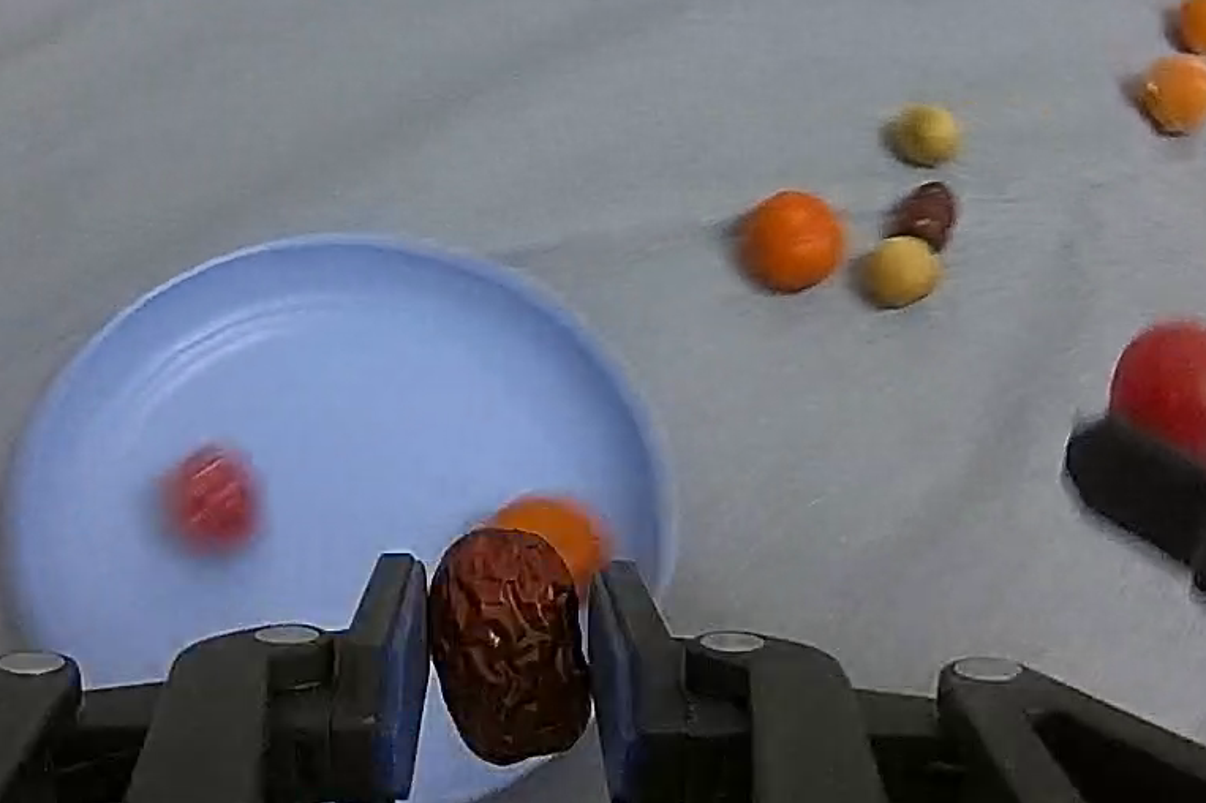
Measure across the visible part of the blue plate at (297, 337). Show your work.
Actual span ≈ 19.6 cm
Opposite edges: (9, 496), (630, 387)
Apparent span = √((630 - 9)² + (496 - 387)²) = 630 px
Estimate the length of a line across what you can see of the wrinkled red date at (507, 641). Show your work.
Actual span ≈ 2.9 cm
Opposite edges: (499, 527), (517, 762)
Apparent span = √((517 - 499)² + (762 - 527)²) = 236 px
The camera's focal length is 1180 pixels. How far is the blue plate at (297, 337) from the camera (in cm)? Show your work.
Distance = focal length · actual span / apparent span = 1180 · 19.6 / 630 = 36.7 cm
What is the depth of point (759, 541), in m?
0.362
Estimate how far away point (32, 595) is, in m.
0.308
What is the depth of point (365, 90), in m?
0.473
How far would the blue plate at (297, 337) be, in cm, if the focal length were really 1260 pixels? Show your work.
Distance = focal length · actual span / apparent span = 1260 · 19.6 / 630 = 39.2 cm
